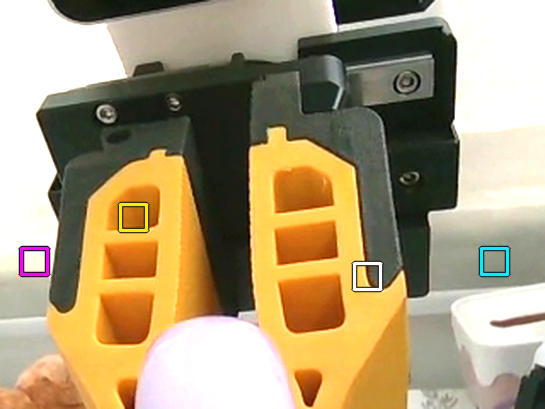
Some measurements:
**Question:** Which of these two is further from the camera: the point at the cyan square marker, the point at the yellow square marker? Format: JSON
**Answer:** {"value": "point at the cyan square marker"}

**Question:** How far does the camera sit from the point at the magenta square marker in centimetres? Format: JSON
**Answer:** {"value_cm": 89.2}

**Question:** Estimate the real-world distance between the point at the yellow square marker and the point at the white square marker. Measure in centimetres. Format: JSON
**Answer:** {"value_cm": 5.0}

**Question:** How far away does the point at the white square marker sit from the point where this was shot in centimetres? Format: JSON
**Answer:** {"value_cm": 11.4}

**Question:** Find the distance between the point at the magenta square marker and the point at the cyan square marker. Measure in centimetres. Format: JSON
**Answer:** {"value_cm": 58.8}

